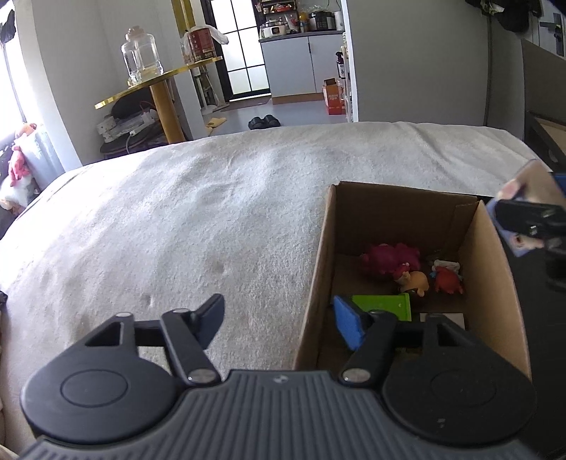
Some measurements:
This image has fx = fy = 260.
In this picture, how far from the camera is the small red figurine at pixel column 448, row 280, in inches? Reply in plain English. It's about 7.8 inches away.
What is the depth value of the spot at pixel column 428, row 279, in inches? Reply in plain English. About 8.7 inches.
Compare the depth of the spot at pixel column 183, row 127 and the orange-and-yellow figurine at pixel column 416, row 281. Which is farther? Reply in plain English. Probably the spot at pixel column 183, row 127.
Quick check: how far is the dark pink plush-like toy at pixel column 391, row 260 from the small red figurine at pixel column 448, row 280, in inches? Reply in plain English. It comes to 2.3 inches.
Need depth of the spot at pixel column 459, row 136 from the camera. Report lengths in inches. Reply in plain English. 19.2 inches, roughly.
